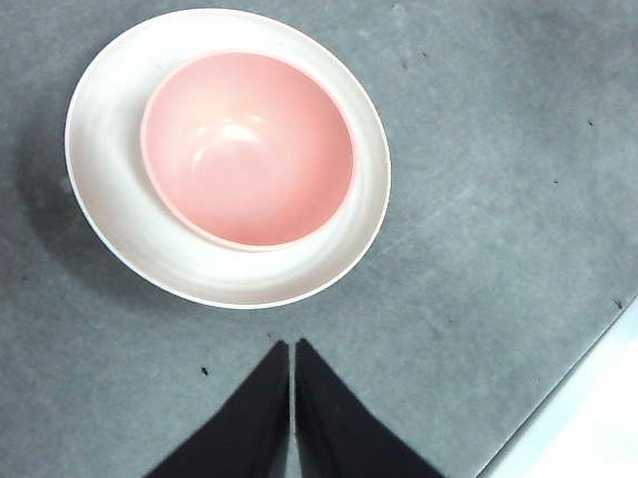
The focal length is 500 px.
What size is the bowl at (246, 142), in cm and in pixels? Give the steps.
Physical size ≈ 12.4 cm
Edges: (141, 151), (352, 151)
Apparent size = 352 − 141 = 211 px
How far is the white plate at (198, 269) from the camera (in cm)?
30.7
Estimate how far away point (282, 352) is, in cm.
11.8
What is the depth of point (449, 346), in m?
0.339
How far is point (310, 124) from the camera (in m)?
0.324
